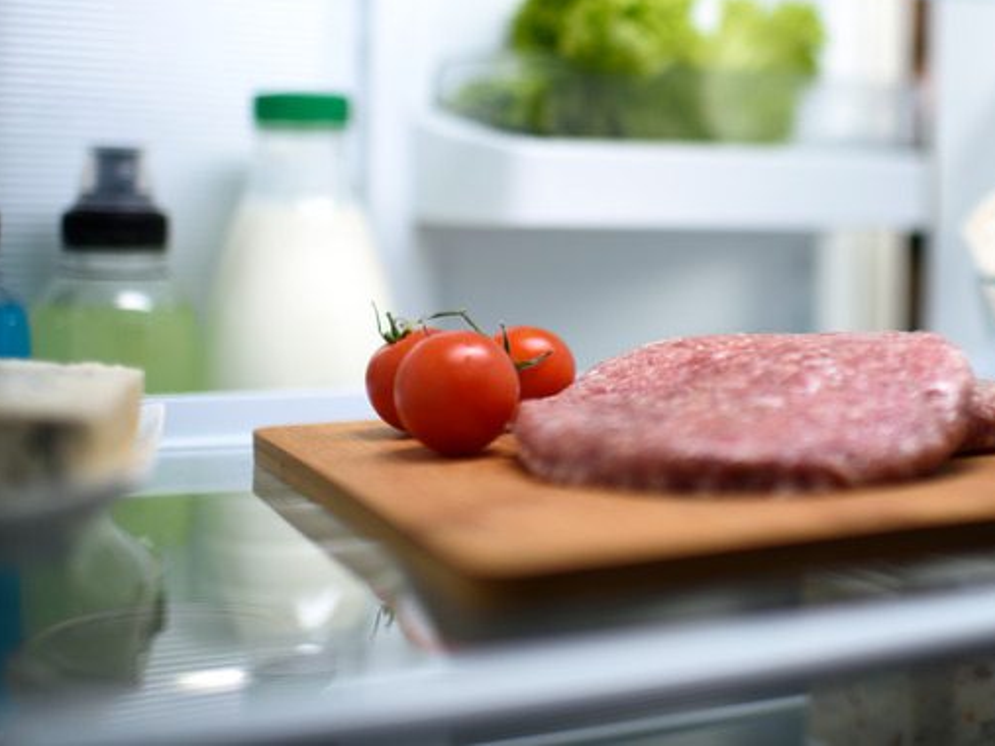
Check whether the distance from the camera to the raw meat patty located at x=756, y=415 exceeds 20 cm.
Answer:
Yes
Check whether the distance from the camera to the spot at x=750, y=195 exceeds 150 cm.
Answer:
No
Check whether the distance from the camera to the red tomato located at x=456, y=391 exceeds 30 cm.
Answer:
Yes
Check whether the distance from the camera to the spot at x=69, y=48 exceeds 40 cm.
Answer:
Yes
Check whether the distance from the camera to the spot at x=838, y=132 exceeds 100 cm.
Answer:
No
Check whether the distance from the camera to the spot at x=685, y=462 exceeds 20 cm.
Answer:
Yes
